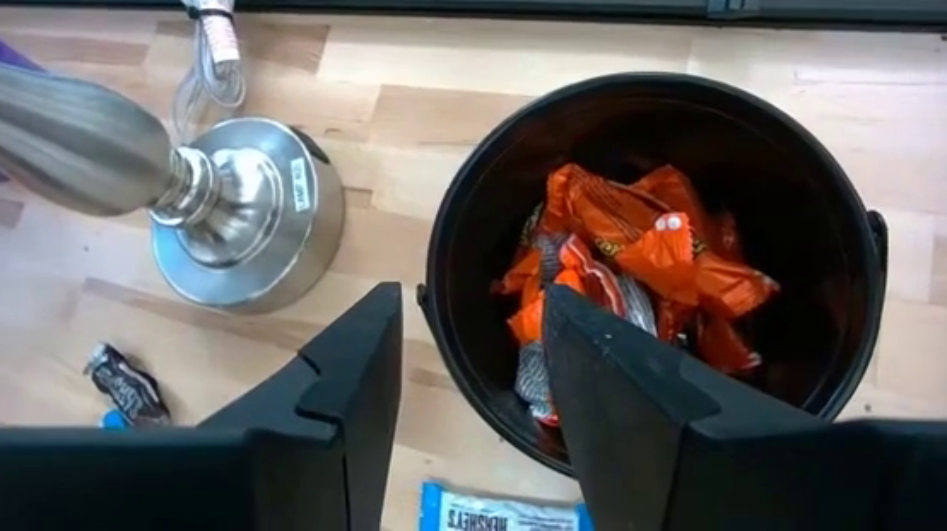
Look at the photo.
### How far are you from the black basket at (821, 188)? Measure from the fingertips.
0.146 m

